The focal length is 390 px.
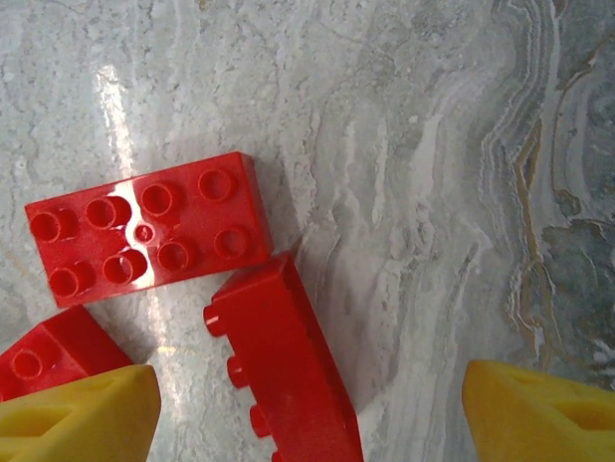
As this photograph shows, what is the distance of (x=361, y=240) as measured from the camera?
4.97 inches

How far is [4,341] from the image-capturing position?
13.4 cm

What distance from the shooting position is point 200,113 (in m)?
0.122

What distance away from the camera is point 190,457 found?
0.452 feet

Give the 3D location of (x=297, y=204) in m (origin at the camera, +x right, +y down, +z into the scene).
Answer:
(-0.003, -0.008, 0.125)

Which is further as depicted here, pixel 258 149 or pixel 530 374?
pixel 258 149

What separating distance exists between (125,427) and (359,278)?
7.8 centimetres

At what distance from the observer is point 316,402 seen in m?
0.108

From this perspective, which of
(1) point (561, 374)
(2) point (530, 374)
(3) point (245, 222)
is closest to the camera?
(2) point (530, 374)

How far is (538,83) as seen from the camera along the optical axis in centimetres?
11.9

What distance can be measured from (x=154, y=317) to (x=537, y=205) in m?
0.131

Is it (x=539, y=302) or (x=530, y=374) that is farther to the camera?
(x=539, y=302)

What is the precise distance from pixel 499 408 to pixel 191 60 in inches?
4.86

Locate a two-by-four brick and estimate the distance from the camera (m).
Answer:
(146,229), 0.108 m

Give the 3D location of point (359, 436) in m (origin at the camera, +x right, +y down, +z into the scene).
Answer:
(0.017, 0.068, 0.127)

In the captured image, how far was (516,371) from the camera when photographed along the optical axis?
0.268ft

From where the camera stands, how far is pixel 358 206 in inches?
4.92

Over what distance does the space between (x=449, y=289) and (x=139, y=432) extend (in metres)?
0.098
